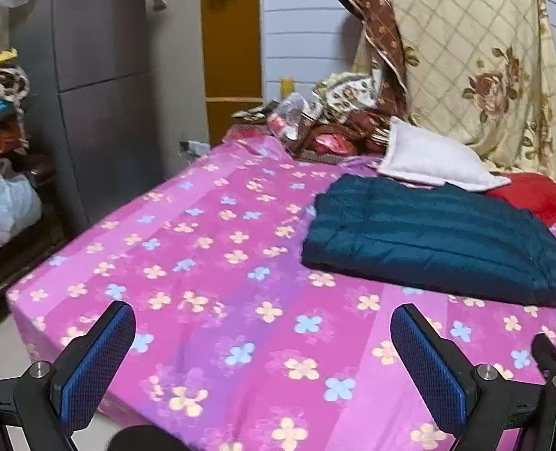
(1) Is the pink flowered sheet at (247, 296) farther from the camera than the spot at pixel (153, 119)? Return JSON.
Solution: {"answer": false}
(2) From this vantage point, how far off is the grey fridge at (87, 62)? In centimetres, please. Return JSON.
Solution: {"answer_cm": 94.5}
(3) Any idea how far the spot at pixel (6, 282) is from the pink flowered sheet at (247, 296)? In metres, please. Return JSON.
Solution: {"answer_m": 1.094}
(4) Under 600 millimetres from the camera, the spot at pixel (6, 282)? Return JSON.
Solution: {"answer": false}
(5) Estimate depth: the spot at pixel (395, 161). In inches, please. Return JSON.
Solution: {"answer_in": 35.0}
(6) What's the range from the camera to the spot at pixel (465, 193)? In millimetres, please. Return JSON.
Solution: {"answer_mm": 587}
